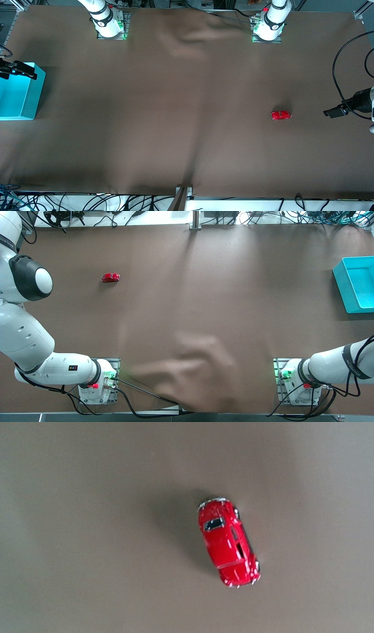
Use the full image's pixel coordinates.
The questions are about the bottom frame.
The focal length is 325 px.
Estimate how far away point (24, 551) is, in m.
0.455
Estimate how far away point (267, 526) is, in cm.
37.4
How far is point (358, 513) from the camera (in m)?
0.349
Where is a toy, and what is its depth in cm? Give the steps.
Location: (228, 542)
Endpoints: (210, 500), (244, 584)
Size in pixels = sqrt((244 - 210)**2 + (584 - 500)**2) = 91 px
Actual size ~ 10.6 cm
Distance = focal length * actual size / size in pixels = 325 * 10.6 / 91 = 37.9 cm
